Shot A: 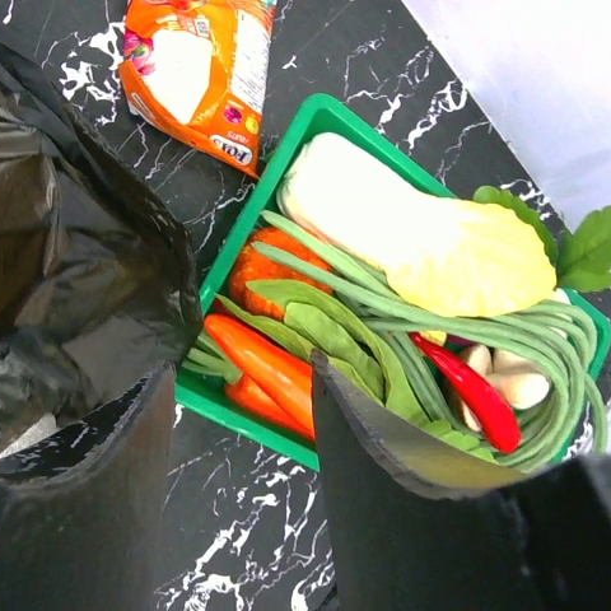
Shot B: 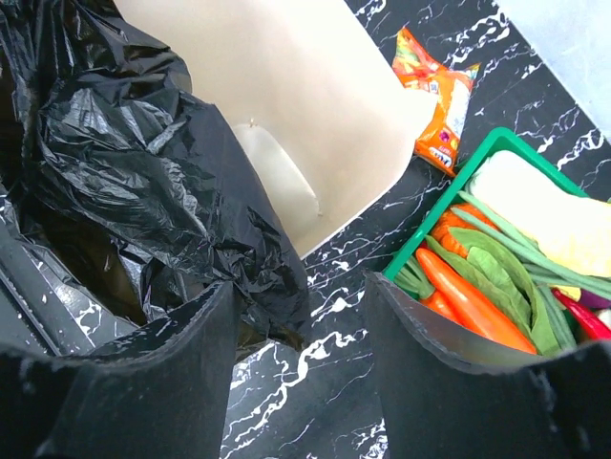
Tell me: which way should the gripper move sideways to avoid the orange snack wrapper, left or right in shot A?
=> right
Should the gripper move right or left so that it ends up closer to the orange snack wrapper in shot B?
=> right
